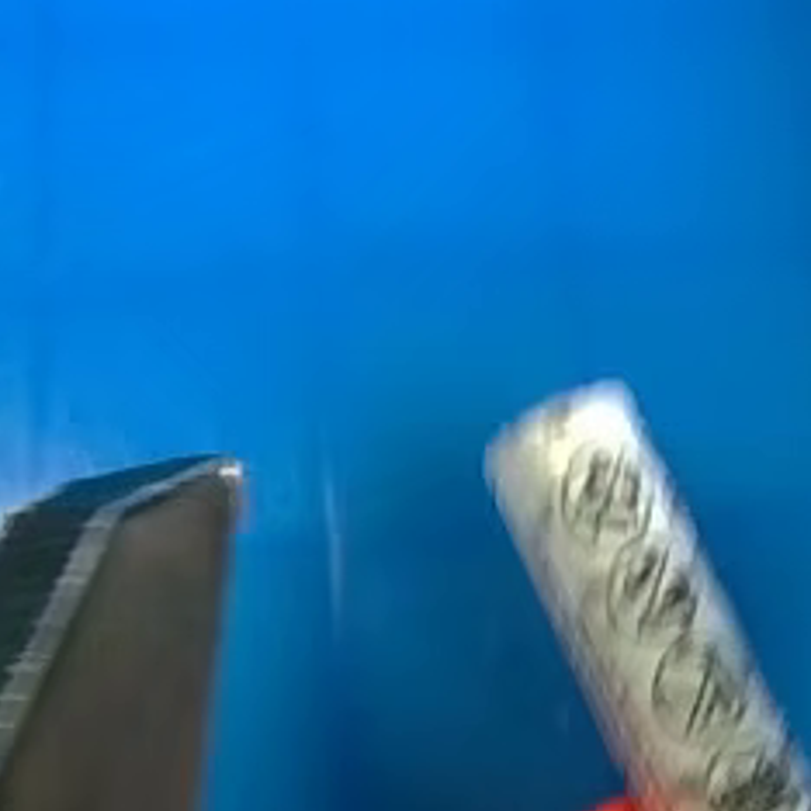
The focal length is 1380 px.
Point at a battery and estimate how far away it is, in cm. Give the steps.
Position in the image: (733, 809)
Opposite edges: (599, 713), (742, 644)
Size in the image = √((742 - 599)² + (713 - 644)²) = 159 px
True size ≈ 1.3 cm
Depth = focal length · true size / size in the image = 1380 · 1.3 / 159 = 11.3 cm
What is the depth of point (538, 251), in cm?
12.9
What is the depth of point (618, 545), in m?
0.110
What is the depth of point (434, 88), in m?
0.134
